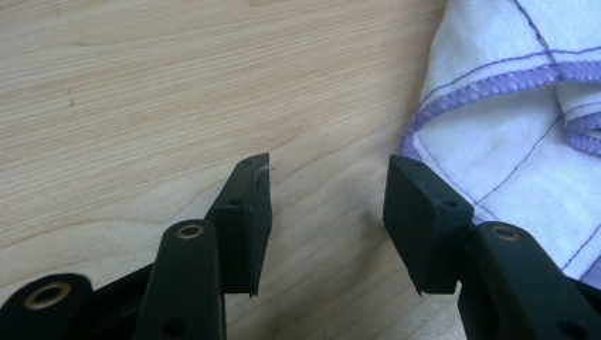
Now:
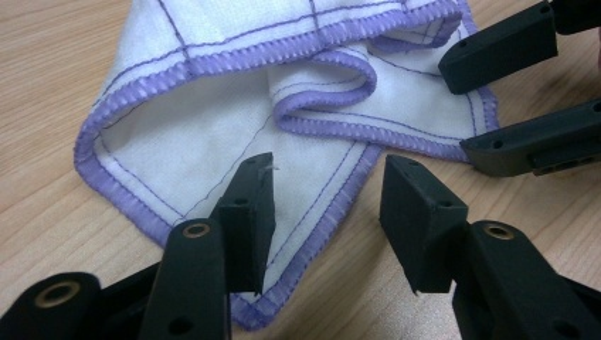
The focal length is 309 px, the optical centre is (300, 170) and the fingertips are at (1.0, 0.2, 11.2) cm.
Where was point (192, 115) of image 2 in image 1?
[484, 113]
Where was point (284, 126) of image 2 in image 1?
[572, 140]
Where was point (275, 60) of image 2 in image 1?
out of view
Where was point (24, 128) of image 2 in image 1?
[319, 93]
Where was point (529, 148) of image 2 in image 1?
out of view
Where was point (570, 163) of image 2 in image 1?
out of view
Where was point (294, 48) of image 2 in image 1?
out of view
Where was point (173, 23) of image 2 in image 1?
[535, 27]
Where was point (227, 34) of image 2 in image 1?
[582, 45]
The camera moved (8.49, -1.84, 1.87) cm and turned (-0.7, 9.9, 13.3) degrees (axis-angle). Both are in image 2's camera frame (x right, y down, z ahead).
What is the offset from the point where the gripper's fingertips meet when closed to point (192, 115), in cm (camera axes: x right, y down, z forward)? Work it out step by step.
Same point in image 1: (484, 113)
Lens distortion: small
Without the rotation = (484, 113) rotated by (0.7, -9.9, -13.3) degrees = (402, 82)
Parallax in x = 402 − 192 = 210 px
Pixels from centre = 402 − 300 = 102 px
Depth = (focal length × move right − pixels from centre × move ahead) / parallax = (309 × 8.49 − 102 × 1.87) / 210 = (2623.41 − 190.74) / 210 = 2432.67 / 210 = 11.6 cm
Right of the camera = (x − centre x) × depth / focal length = (192 − 300) × 11.6 / 309 = -4.1 cm
Down from the camera = (y − centre y) × depth / focal length = (115 − 170) × 11.6 / 309 = -2.1 cm
From the fingertips = (right, down, depth) − fingertips = (-4.1, -2.1, 11.6) − (1.0, 0.2, 11.2) = (-5.1, -2.3, 0.4) cm
Between the fingers? no
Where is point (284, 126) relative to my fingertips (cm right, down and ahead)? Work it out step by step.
Same point in image 1: (572, 140)
Lens distortion: small
Without the rotation = (572, 140) rotated by (0.7, -9.9, -13.3) degrees = (478, 91)
Parallax in x = 478 − 284 = 194 px
Pixels from centre = 478 − 300 = 178 px
Depth = (focal length × move right − pixels from centre × move ahead) / parallax = (309 × 8.49 − 178 × 1.87) / 194 = (2623.41 − 332.86) / 194 = 2290.55 / 194 = 11.8 cm
Right of the camera = (x − centre x) × depth / focal length = (284 − 300) × 11.8 / 309 = -0.6 cm
Down from the camera = (y − centre y) × depth / focal length = (126 − 170) × 11.8 / 309 = -1.7 cm
From the fingertips = (right, down, depth) − fingertips = (-0.6, -1.7, 11.8) − (1.0, 0.2, 11.2) = (-1.6, -1.9, 0.6) cm
Between the fingers? maybe
